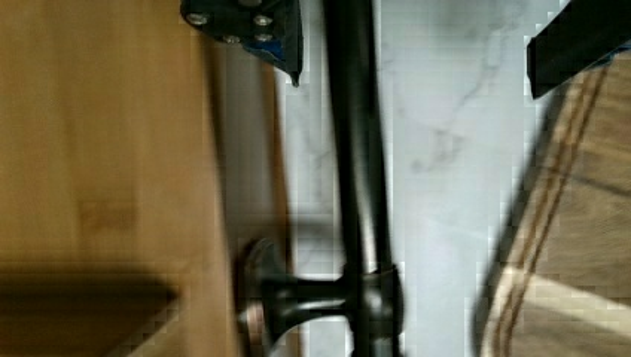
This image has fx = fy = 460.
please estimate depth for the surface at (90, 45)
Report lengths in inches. The surface at (90, 45) lies at roughly 6 in from the camera.
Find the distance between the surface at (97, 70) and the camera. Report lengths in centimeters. In camera coordinates, the surface at (97, 70) has a depth of 15 cm.
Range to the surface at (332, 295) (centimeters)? The camera sees the surface at (332, 295) at a depth of 19 cm.
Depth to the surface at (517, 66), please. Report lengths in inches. In camera coordinates, the surface at (517, 66) has a depth of 10 in.
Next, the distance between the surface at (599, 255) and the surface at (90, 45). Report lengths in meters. The surface at (599, 255) and the surface at (90, 45) sit about 0.26 m from each other.
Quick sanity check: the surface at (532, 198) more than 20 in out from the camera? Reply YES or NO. NO
